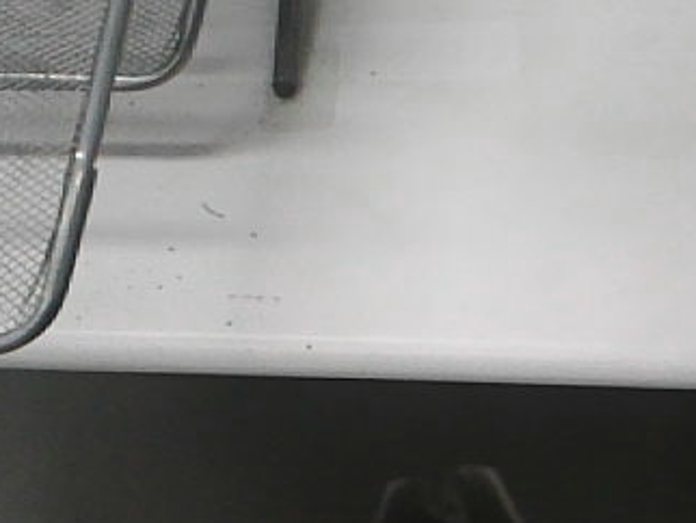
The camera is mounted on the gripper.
I'd like the distance from the camera to pixel (x=275, y=493). Roughly 108.3 cm.
How far away from the viewer does pixel (x=305, y=68) sit? Roughly 44.8 cm.
What's the range from the camera to pixel (x=459, y=485)? Roughly 11.0 cm.
How far does pixel (x=658, y=18) lie from the point of view of this shot? Roughly 43.2 cm.
the depth at pixel (x=532, y=176)? Roughly 40.8 cm.
Estimate how far pixel (x=72, y=517) lies from pixel (x=658, y=18) in the physical scene. Roughly 91.5 cm.
Tell me which of pixel (x=72, y=517) and pixel (x=115, y=329) is more distant from the lens. Pixel (x=72, y=517).
